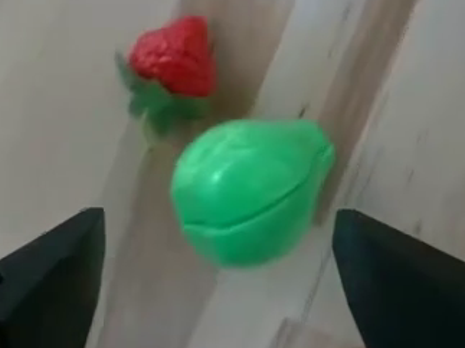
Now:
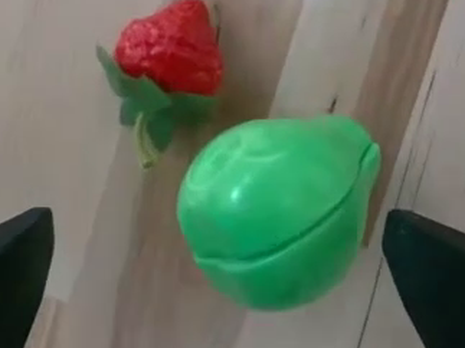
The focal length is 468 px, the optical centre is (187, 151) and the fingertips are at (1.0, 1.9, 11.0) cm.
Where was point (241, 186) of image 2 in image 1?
[221, 171]
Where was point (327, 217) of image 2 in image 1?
[285, 199]
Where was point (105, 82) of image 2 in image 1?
[119, 79]
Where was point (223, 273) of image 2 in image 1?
[203, 237]
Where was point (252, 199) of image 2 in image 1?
[228, 181]
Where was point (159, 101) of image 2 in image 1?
[163, 99]
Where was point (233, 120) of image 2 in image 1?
[222, 116]
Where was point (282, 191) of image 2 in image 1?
[251, 177]
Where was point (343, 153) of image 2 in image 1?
[301, 151]
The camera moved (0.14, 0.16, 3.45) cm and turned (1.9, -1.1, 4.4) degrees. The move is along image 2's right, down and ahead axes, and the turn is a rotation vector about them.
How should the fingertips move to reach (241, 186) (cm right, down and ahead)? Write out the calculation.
Match in image 1: (221, 171)
Lens distortion: small
With the camera's turn undone = (221, 171) rotated by (-1.9, 1.1, -4.4) degrees = (232, 184)
Parallax in x = 232 - 241 = -9 px, too small to triangulate
Depth by eye: about 11.0 cm
Right of the camera = (x - centre x) * depth / focal length = (241 - 187) * 11.0 / 468 = 1.3 cm
Down from the camera = (y - centre y) * depth / focal length = (186 - 151) * 11.0 / 468 = 0.8 cm
Offset = (right, down, depth) - fingertips = (1.3, 0.8, 11.0) - (1.0, 1.9, 11.0) = (0.3, -1.1, 0.0) cm
Between the fingers? maybe
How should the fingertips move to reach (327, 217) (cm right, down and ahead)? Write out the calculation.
Match in image 1: (285, 199)
Lens distortion: small
With the camera's turn undone = (285, 199) rotated by (-1.9, 1.1, -4.4) degrees = (299, 207)
Parallax in x = 299 - 327 = -28 px
Pixels from centre = 299 - 187 = 112 px
Depth = (focal length * move right - pixels from centre * move ahead) / parallax = (468 * 0.14 - 112 * 3.45) / (-28) = (65.52 - 386.4) / (-28) = -320.88 / (-28) = 11.5 cm
Right of the camera = (x - centre x) * depth / focal length = (327 - 187) * 11.5 / 468 = 3.4 cm
Down from the camera = (y - centre y) * depth / focal length = (217 - 151) * 11.5 / 468 = 1.6 cm
Offset = (right, down, depth) - fingertips = (3.4, 1.6, 11.5) - (1.0, 1.9, 11.0) = (2.4, -0.3, 0.5) cm
Between the fingers? maybe
